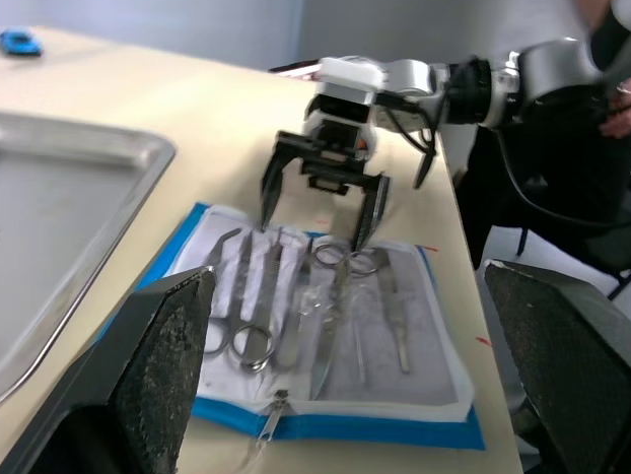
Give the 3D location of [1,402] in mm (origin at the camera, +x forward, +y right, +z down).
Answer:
(177, -142, 75)

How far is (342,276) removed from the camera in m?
0.281

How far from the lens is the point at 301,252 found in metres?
0.295

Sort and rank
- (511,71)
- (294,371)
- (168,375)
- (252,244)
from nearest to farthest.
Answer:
(168,375) < (294,371) < (252,244) < (511,71)

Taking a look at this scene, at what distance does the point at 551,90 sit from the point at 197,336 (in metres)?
0.374

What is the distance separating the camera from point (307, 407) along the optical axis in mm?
193

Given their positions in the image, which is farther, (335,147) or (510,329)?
(335,147)

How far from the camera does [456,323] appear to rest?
0.259 m

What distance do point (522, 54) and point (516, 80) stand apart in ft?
0.095

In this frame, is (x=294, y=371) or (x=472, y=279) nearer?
(x=294, y=371)

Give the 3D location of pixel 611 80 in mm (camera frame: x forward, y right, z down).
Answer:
(322, 242, -128)

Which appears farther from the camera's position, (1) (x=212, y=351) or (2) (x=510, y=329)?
(1) (x=212, y=351)

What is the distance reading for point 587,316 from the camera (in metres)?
0.067

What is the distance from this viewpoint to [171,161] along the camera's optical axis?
37.7 centimetres

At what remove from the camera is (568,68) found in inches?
13.36

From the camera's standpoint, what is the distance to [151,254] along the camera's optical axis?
278 millimetres

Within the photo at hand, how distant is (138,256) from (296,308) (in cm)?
11.8

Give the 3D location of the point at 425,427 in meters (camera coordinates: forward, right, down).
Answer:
(0.184, 0.051, 0.089)

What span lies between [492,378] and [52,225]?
0.315 meters

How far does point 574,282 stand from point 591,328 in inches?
0.53

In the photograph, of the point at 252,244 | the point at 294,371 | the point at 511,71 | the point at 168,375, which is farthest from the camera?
the point at 511,71

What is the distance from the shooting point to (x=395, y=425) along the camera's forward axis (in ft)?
0.607

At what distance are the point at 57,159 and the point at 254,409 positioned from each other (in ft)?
1.070
